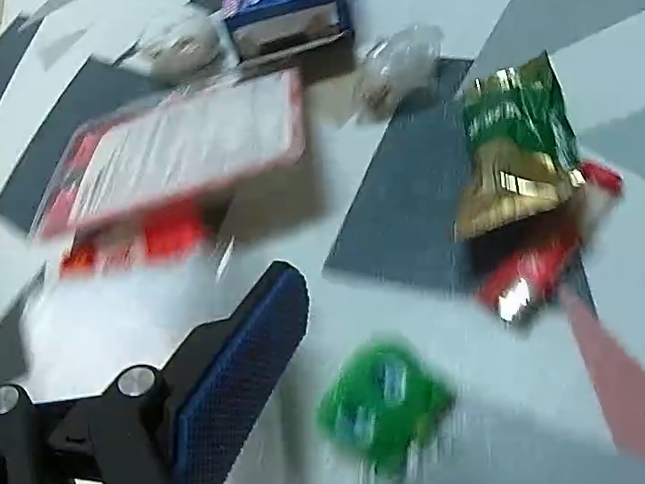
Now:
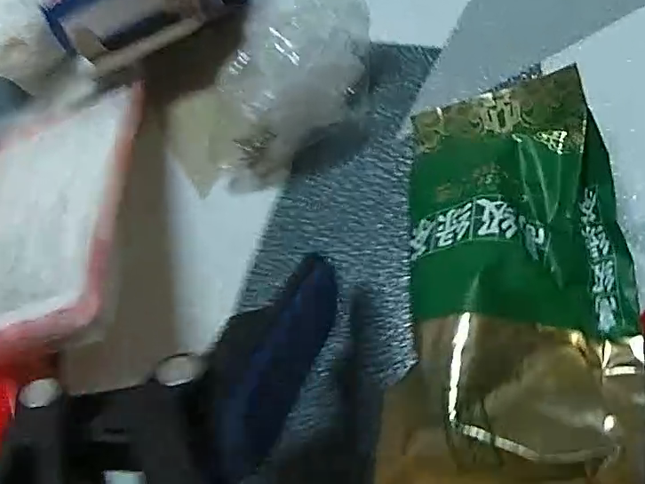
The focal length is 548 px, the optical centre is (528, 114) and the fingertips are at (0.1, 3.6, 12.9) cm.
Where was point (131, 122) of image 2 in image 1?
[294, 85]
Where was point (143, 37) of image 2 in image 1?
[286, 47]
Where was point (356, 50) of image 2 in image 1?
[433, 54]
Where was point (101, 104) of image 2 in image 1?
[264, 79]
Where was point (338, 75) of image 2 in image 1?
[426, 62]
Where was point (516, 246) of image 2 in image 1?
[521, 124]
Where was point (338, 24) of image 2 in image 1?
[425, 39]
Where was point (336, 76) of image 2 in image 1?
[426, 63]
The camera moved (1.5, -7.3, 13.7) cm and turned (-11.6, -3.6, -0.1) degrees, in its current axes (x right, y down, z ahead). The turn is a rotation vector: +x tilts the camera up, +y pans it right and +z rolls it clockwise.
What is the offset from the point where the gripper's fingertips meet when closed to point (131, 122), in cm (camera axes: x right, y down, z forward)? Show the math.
In image 1: (294, 85)
Lens distortion: too large to triangulate
Estimated depth ~ 13.6 cm
Right of the camera ~ -12.2 cm
Down from the camera ~ 0.2 cm
From the fingertips = (right, down, depth) - fingertips = (-12.2, 0.2, 13.6) - (0.1, 3.6, 12.9) = (-12.3, -3.4, 0.7) cm
If I closed now, would that point be between the fingertips? no
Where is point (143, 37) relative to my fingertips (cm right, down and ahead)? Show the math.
In image 1: (286, 47)
Lens distortion: too large to triangulate
Estimated depth ~ 16.0 cm
Right of the camera ~ -13.8 cm
Down from the camera ~ -2.8 cm
From the fingertips = (right, down, depth) - fingertips = (-13.8, -2.8, 16.0) - (0.1, 3.6, 12.9) = (-13.9, -6.4, 3.1) cm
If I closed now, would that point be between the fingertips? no
